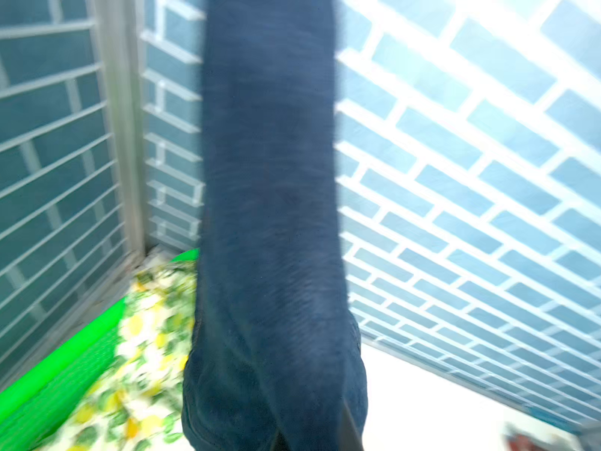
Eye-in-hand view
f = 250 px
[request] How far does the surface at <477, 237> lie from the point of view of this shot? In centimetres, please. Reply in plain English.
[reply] 36.8 centimetres or so.
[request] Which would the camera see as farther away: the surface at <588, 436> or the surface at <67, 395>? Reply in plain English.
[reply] The surface at <588, 436> is farther.
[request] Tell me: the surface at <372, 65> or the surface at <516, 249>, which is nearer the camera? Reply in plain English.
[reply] The surface at <372, 65> is closest.
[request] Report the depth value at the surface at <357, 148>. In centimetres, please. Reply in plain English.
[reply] That's 33.5 centimetres.
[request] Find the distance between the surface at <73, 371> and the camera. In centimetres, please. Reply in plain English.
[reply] I'd say 31.4 centimetres.
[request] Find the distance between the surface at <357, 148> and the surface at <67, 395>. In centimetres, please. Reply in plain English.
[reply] approx 47.2 centimetres
